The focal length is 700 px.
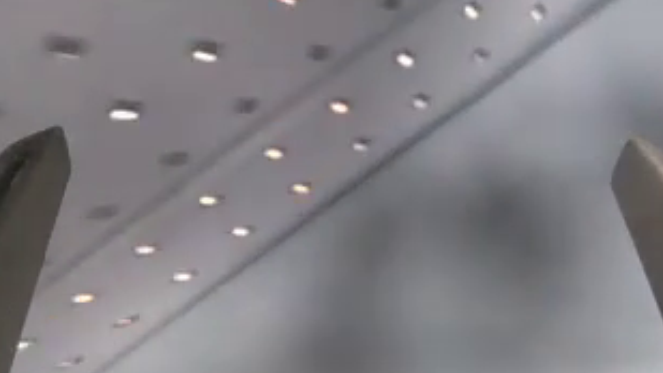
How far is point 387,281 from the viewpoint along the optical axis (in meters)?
0.24

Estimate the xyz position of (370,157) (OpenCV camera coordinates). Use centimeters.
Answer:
(1.3, -1.1, 25.1)

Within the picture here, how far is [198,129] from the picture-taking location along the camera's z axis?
0.20m

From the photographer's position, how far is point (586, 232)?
9.06 inches

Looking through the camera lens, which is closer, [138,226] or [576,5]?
[138,226]

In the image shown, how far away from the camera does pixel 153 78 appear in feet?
0.59

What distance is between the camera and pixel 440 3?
8.52 inches

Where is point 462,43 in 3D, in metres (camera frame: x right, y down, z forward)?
(0.043, -0.047, 0.235)

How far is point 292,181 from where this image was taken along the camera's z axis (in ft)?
0.78

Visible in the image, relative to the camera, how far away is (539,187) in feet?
0.79

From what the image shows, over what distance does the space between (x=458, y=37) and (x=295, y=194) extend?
0.245 feet

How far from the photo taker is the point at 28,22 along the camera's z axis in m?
0.15

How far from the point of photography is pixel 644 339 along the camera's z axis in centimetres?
21.0

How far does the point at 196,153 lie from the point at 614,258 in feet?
0.44

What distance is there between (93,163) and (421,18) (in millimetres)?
107

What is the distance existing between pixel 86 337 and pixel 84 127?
0.09 metres

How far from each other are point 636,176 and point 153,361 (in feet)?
0.60

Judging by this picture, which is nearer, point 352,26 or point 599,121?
point 352,26

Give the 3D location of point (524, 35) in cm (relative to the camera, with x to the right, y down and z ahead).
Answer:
(6.7, -5.3, 25.1)

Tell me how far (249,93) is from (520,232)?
3.99 inches
